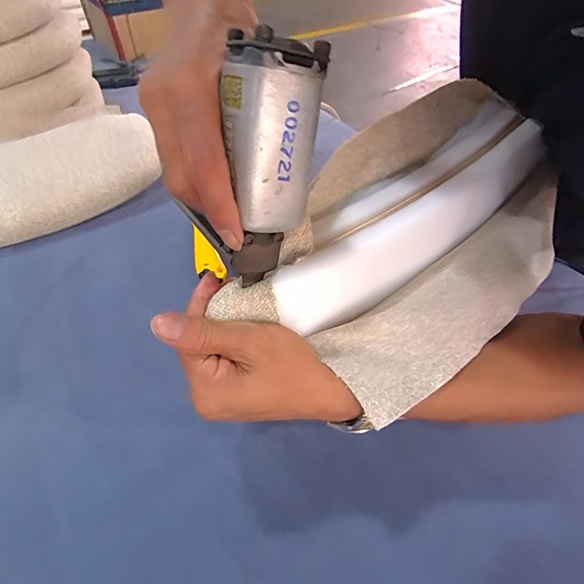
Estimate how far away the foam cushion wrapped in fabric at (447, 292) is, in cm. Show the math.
Edges: (479, 83), (280, 322)
Real size ≈ 24.7 cm
Size in the image = √((479 - 280)² + (322 - 83)²) = 311 px
Focal length ≈ 350 px
Depth = focal length × real size / size in the image = 350 × 24.7 / 311 = 27.8 cm
